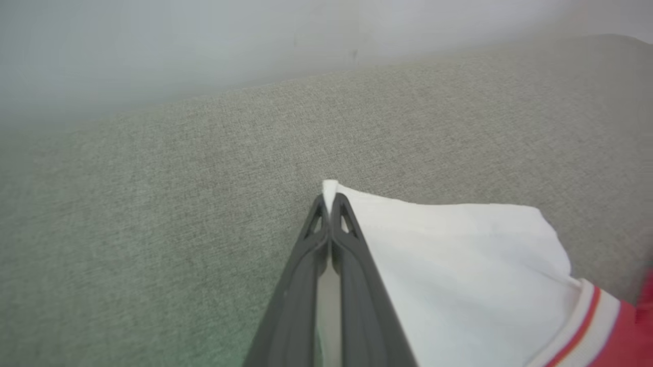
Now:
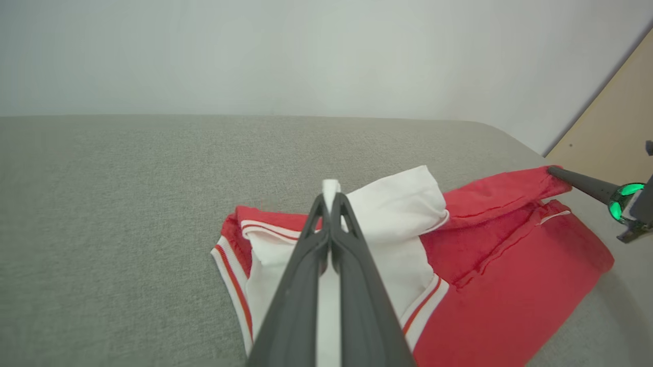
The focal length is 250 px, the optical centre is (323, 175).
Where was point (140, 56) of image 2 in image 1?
out of view
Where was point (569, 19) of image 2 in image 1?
out of view
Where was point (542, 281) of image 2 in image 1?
out of view
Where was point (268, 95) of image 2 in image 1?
[289, 14]
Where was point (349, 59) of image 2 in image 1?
out of view
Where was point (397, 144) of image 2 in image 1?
[581, 149]
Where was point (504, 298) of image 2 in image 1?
out of view
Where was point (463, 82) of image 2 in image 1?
out of view
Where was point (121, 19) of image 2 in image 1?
out of view
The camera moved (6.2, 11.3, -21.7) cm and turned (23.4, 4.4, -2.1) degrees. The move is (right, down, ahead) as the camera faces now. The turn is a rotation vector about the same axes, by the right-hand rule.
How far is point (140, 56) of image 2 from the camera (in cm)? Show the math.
Same point in image 1: out of view, so can't triangulate
Estimated depth ≈ 39.2 cm
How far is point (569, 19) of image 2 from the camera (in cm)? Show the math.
Same point in image 1: out of view, so can't triangulate
Estimated depth ≈ 71.3 cm
